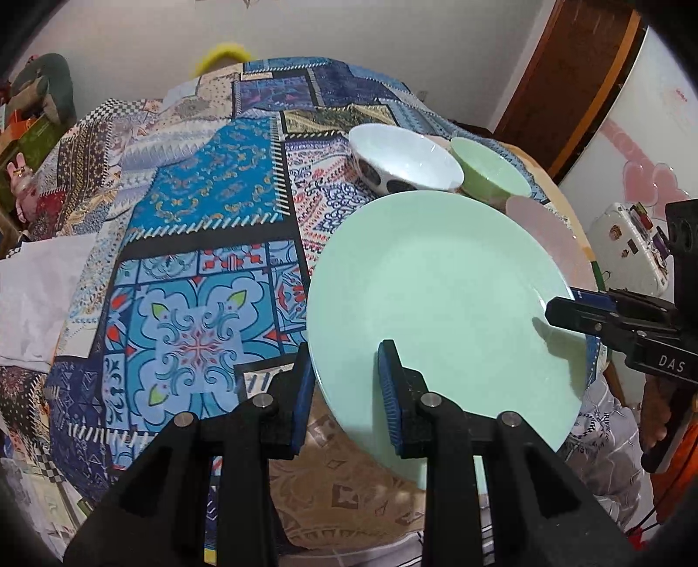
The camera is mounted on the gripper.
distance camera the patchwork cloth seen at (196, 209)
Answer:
About 0.251m
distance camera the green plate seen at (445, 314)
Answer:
About 0.140m
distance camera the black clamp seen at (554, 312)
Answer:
About 0.132m
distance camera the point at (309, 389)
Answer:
About 0.093m
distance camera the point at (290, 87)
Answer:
About 0.519m
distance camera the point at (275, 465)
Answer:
About 0.136m
